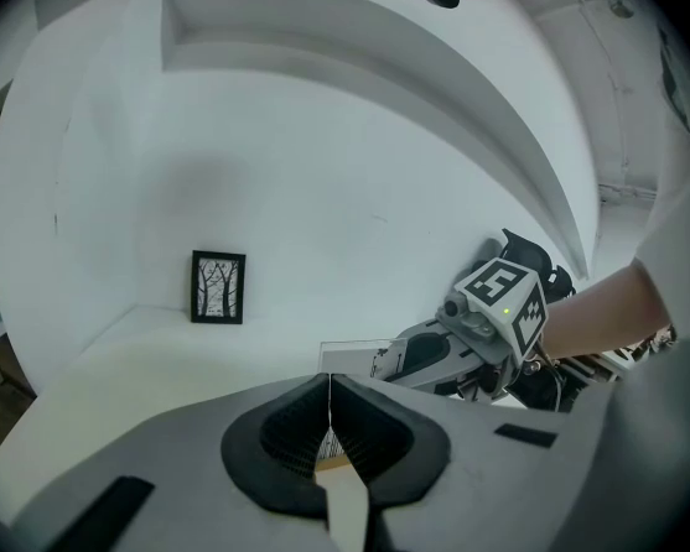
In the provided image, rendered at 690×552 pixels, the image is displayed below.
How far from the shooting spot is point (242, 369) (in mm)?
253

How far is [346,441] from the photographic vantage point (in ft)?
0.27

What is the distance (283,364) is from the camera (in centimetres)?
29.5

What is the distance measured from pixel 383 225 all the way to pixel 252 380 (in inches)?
16.91

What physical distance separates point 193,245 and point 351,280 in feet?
1.21

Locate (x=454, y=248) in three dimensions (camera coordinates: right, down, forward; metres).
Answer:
(0.352, -0.091, 0.566)

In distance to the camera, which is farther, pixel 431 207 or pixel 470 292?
pixel 431 207

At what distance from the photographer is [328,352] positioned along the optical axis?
0.472 feet

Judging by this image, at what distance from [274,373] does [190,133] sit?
0.50 meters

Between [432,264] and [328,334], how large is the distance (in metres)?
0.37

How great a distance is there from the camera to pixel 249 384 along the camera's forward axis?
231 mm

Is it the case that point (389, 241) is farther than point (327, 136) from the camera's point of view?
Yes

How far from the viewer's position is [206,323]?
32.8 cm

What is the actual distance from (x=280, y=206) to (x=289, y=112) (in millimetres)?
209

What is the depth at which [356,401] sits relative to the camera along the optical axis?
8.0 cm

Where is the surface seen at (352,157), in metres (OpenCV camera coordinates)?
(0.020, -0.269, 0.388)

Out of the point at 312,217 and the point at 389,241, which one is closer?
the point at 312,217

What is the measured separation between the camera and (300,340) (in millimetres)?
377

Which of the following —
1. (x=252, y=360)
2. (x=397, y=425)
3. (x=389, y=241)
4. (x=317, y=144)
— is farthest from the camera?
(x=389, y=241)

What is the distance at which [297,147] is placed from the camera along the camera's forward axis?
0.34m

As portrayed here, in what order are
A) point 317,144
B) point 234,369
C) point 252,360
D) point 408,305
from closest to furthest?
1. point 234,369
2. point 252,360
3. point 317,144
4. point 408,305

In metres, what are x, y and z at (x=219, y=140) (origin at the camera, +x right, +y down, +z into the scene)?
(-0.245, -0.279, 0.284)

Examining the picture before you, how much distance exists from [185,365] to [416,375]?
32.1cm
